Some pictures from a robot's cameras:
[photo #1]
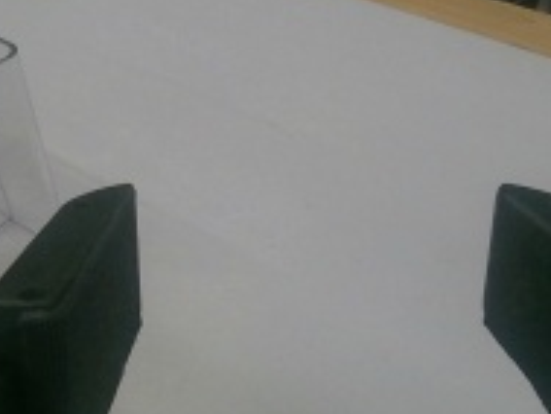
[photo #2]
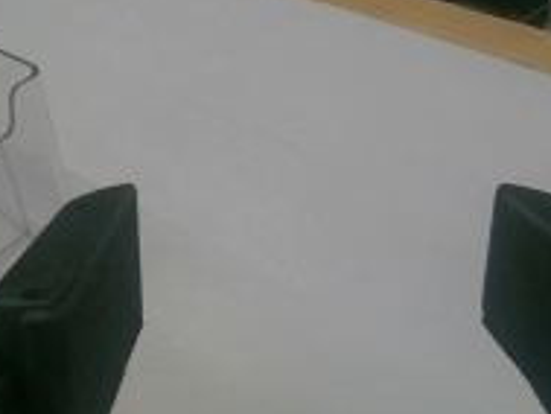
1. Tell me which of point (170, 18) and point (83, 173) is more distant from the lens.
Point (170, 18).
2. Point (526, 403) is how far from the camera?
Roughly 23.4 cm.
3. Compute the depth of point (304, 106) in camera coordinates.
Roughly 37.2 cm.
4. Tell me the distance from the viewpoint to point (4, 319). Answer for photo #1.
Roughly 6.6 cm.
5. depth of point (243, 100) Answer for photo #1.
Roughly 35.3 cm.
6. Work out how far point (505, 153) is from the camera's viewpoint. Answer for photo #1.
Roughly 32.7 cm.
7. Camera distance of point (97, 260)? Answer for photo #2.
Roughly 7.8 cm.
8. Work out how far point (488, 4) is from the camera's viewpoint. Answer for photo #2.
Roughly 203.8 cm.
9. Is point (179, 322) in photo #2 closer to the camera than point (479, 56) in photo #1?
Yes.
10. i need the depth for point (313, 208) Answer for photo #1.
Roughly 29.4 cm.
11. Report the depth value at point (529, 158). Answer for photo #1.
Roughly 32.4 cm.
